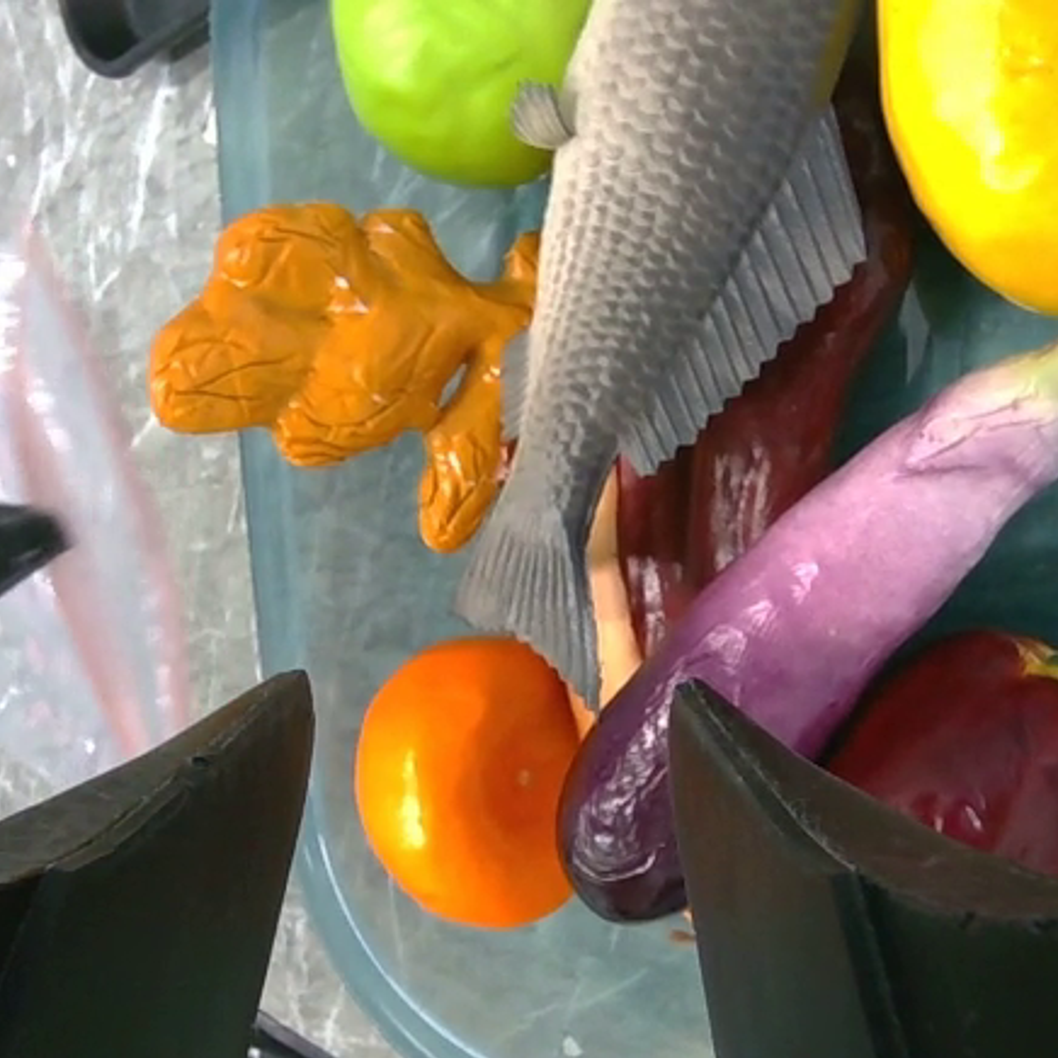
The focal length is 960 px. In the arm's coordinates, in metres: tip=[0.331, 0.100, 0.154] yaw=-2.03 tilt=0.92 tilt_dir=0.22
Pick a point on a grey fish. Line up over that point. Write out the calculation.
Grey fish: at (702, 219)
Spot straight below the gripper: (705, 614)
Offset right in the picture ≈ -0.008 m
Offset up in the picture ≈ 0.081 m
Picture right, in the arm's axes = (cos(yaw), sin(yaw)) = (cos(-2.03), sin(-2.03)) = (-0.443, -0.896)
Picture up, in the arm's axes = (-sin(yaw), cos(yaw)) = (0.896, -0.443)
Move = offset right × picture right + offset up × picture up = -0.008 × (-0.443, -0.896) + 0.081 × (0.896, -0.443) = (0.076, -0.029) m
New position = tip + move = (0.331, 0.100) + (0.076, -0.029) = (0.407, 0.071) m
Length of the move = √(0.076² + (-0.029)²) = 0.081 m
Lined up already (within 0.02 m)? 0.081 ≥ 0.02, so no
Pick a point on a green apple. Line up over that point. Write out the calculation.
Green apple: at (433, 66)
Spot straight below the gripper: (705, 614)
Offset right in the picture ≈ -0.073 m
Offset up in the picture ≈ 0.120 m
Picture right, in the arm's axes = (cos(yaw), sin(yaw)) = (cos(-2.03), sin(-2.03)) = (-0.443, -0.896)
Picture up, in the arm's axes = (-sin(yaw), cos(yaw)) = (0.896, -0.443)
Move = offset right × picture right + offset up × picture up = -0.073 × (-0.443, -0.896) + 0.120 × (0.896, -0.443) = (0.140, 0.012) m
New position = tip + move = (0.331, 0.100) + (0.140, 0.012) = (0.471, 0.112) m
Length of the move = √(0.140² + 0.012²) = 0.141 m
Lined up already (within 0.02 m)? 0.141 ≥ 0.02, so no
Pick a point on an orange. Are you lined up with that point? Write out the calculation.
Orange: at (469, 738)
Spot straight below the gripper: (705, 614)
Offset right in the picture ≈ -0.074 m
Offset up in the picture ≈ -0.048 m
Picture right, in the arm's axes = (cos(yaw), sin(yaw)) = (cos(-2.03), sin(-2.03)) = (-0.443, -0.896)
Picture up, in the arm's axes = (-sin(yaw), cos(yaw)) = (0.896, -0.443)
Move = offset right × picture right + offset up × picture up = -0.074 × (-0.443, -0.896) + (-0.048) × (0.896, -0.443) = (-0.010, 0.088) m
New position = tip + move = (0.331, 0.100) + (-0.010, 0.088) = (0.321, 0.188) m
Length of the move = √((-0.010)² + 0.088²) = 0.089 m
Lined up (within 0.02 m)? 0.089 ≥ 0.02, so no
